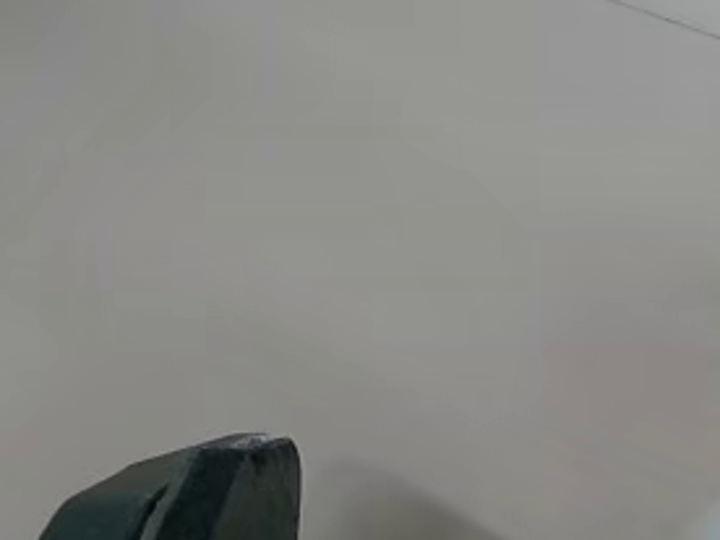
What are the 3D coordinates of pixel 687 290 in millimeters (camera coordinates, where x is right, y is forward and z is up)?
(46, 137, -3)

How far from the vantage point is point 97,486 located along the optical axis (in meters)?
0.079

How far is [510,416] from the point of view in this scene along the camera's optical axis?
12.3 centimetres

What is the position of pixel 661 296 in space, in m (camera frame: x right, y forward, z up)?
(0.042, 0.136, -0.004)

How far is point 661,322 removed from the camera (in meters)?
0.132

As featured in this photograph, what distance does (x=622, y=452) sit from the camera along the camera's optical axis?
118 millimetres

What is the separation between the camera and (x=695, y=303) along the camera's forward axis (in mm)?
134

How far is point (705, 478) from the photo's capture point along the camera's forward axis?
11.4cm

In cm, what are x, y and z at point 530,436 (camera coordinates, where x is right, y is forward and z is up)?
(2.1, 12.0, -2.0)

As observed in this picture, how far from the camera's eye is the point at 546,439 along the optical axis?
4.71 inches

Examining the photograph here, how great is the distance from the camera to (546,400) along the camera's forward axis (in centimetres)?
12.4

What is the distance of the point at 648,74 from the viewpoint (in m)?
0.180
